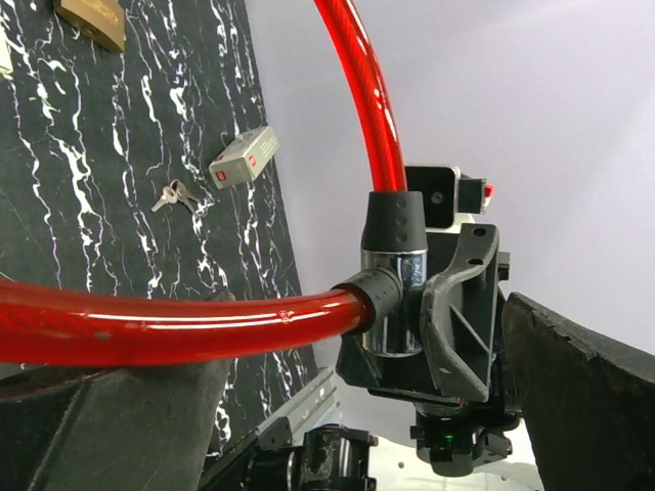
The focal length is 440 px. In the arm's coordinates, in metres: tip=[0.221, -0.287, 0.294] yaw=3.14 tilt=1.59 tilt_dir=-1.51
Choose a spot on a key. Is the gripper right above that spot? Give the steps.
Key: pixel (170, 196)
Spot straight below the gripper: (367, 302)
Offset right in the picture ≈ 0.115 m (as if seen from straight overhead; perspective puts the point's pixel left of the landing spot)
Offset up in the picture ≈ 0.286 m
Picture right, in the arm's axes = (cos(yaw), sin(yaw)) = (cos(3.14), sin(3.14)) = (-1.000, 0.002)
Picture up, in the arm's axes = (-sin(yaw), cos(yaw)) = (-0.002, -1.000)
Move = offset right × picture right + offset up × picture up = 0.115 × (-1.000, 0.002) + 0.286 × (-0.002, -1.000) = (-0.116, -0.286) m
Goal = tip + move = (0.221, -0.287) + (-0.116, -0.286) = (0.105, -0.573) m
Distance to move = √((-0.116)² + (-0.286)²) = 0.309 m
Lined up (within 0.02 m)? 0.309 ≥ 0.02, so no
